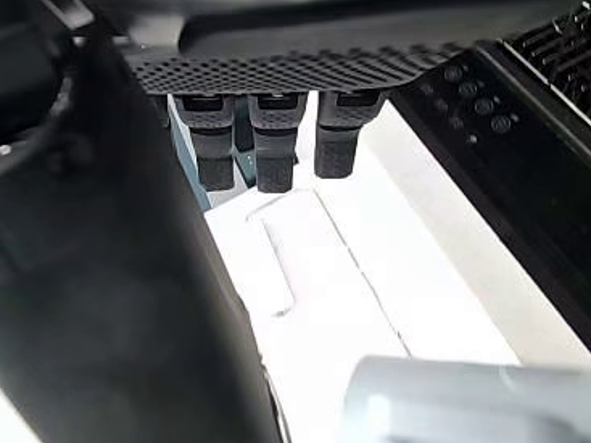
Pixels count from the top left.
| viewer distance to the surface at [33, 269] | 50mm. |
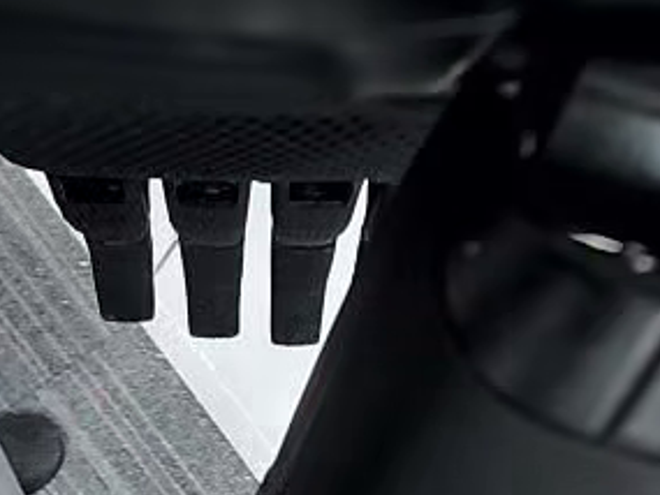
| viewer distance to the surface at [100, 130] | 71mm. |
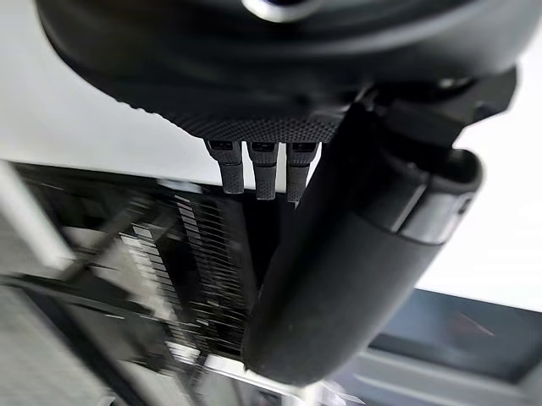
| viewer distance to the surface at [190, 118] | 76mm. |
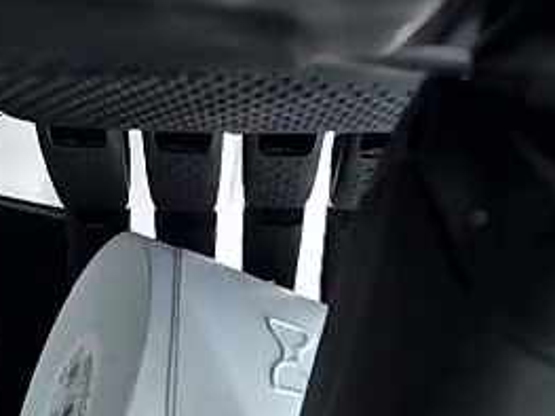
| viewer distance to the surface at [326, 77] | 81mm. |
